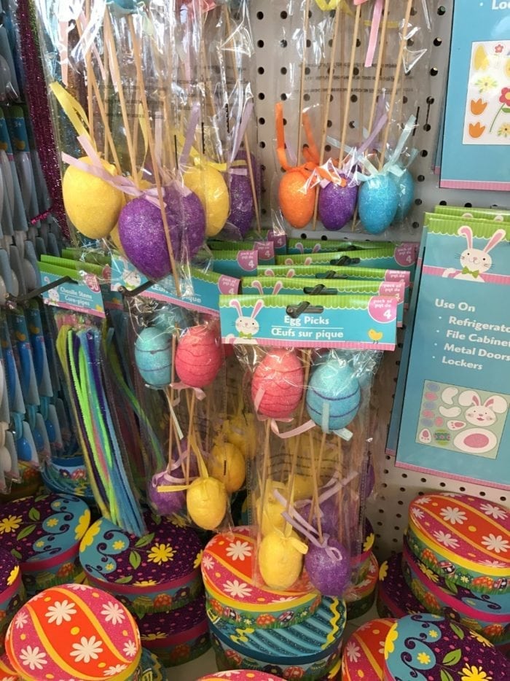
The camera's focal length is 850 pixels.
Q: Which one is closer up, the cellophane package of eggs at [307, 461] or the purple glitter egg at [148, 237]?
A: Pretty sure it's the purple glitter egg.
Q: Which of these is closer to the viewer: the floral patterned tin at [143, 563] or the yellow easter egg at [91, 200]?
A: That's the yellow easter egg.
Q: I want to know how far the point at [489, 18] is from the camera.
A: I'd estimate 24.0 in.
Q: Please estimate how far the floral patterned tin at [143, 563] lies from the cellophane package of eggs at [307, 461].
A: 7.2 in or so.
